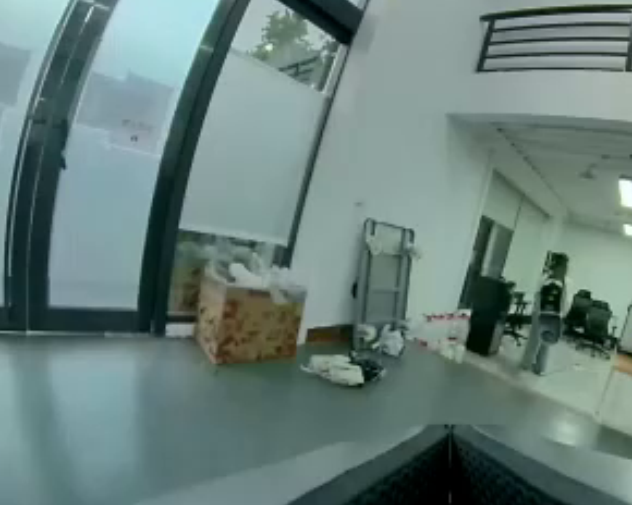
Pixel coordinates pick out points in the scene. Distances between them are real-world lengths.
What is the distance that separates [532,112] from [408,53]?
1.233 m

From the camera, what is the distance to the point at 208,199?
2329 millimetres

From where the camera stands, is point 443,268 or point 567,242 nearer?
point 443,268

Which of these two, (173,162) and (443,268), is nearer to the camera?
(173,162)

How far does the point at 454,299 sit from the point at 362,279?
1.886 metres

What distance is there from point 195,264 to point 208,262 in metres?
0.120

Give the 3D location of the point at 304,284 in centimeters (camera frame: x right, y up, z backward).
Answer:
(-9.0, -22.5, -243.8)

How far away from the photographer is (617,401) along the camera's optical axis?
2.184 m

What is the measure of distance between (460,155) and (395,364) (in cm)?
243.1

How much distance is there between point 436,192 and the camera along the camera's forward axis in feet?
10.814

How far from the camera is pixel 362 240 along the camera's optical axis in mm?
2823

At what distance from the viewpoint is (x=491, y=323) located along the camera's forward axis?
3854 mm

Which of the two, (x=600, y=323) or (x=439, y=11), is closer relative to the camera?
(x=439, y=11)

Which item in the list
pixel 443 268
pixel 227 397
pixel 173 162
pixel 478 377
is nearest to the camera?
pixel 227 397

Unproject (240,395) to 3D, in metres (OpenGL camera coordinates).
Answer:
(-0.436, -0.753, -1.781)

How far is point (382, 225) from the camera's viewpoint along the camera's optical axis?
2.841 meters

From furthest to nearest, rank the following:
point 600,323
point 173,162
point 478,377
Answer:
point 600,323 > point 478,377 > point 173,162

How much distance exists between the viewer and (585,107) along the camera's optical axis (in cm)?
196.1

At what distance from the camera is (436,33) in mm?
2710

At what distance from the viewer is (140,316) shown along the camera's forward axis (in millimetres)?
2225

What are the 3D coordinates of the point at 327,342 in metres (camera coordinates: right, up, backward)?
(0.078, -0.764, -2.807)

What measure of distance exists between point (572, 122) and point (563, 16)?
1.297 m

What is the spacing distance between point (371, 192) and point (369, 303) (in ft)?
3.144
